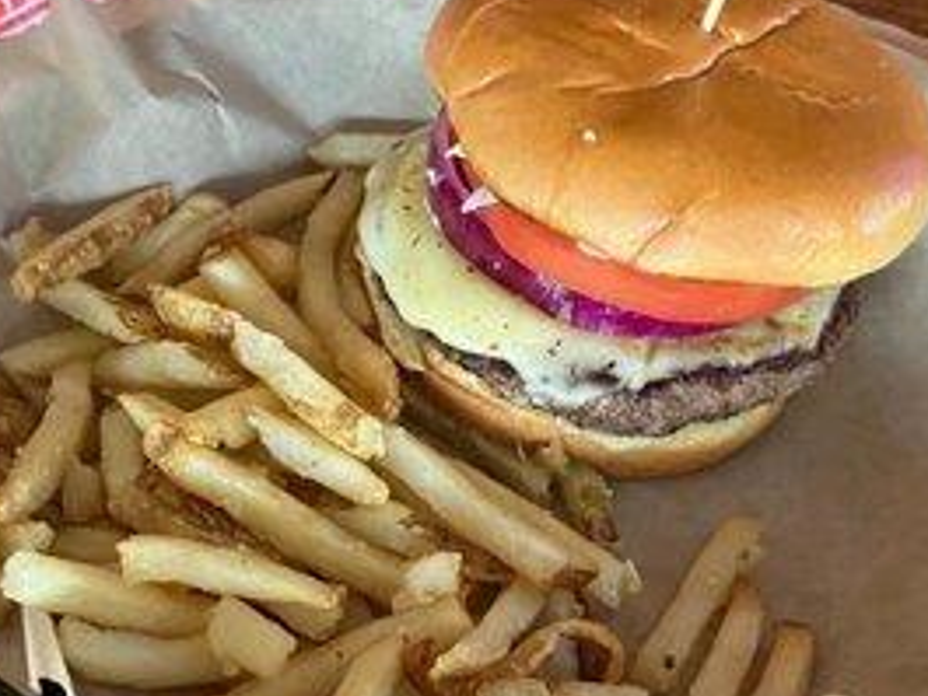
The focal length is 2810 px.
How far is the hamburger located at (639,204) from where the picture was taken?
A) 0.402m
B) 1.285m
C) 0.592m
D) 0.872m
C
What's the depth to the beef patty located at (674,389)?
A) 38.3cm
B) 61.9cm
B
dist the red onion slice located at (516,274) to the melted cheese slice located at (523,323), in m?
0.012m
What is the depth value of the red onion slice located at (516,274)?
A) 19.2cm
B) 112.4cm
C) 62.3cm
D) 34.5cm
C
